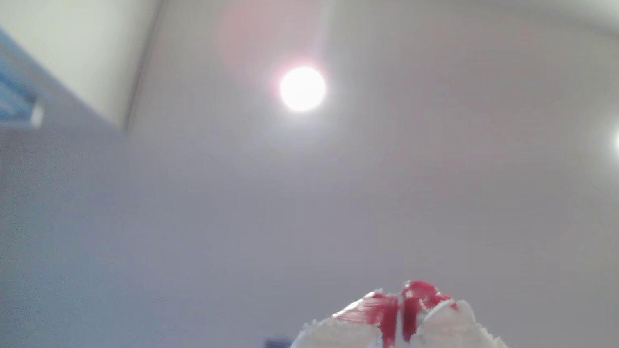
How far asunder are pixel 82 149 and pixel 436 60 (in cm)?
91.1

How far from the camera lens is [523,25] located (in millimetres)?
1146

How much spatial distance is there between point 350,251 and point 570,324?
550mm

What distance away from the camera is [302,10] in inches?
46.99

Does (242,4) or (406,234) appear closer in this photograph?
(406,234)

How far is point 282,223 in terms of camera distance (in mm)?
1104

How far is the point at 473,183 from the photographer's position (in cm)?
108.3

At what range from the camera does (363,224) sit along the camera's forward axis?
1.09 meters

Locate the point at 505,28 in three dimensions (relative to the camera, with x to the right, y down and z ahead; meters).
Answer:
(0.482, -0.374, 1.146)

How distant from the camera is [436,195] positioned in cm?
108.5

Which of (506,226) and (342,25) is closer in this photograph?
(506,226)

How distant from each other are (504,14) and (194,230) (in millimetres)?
925

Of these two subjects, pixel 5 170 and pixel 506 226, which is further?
pixel 5 170

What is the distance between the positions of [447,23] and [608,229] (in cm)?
64.7

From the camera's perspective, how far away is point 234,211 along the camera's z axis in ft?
3.67

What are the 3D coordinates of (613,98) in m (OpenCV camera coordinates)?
(0.778, -0.208, 1.090)

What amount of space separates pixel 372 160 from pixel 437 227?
0.673ft

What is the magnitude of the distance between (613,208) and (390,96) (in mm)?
616

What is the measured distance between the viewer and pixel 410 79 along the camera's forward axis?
1.14 meters

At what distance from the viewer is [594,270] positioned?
1018mm

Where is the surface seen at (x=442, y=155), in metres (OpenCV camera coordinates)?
(0.294, -0.042, 1.100)
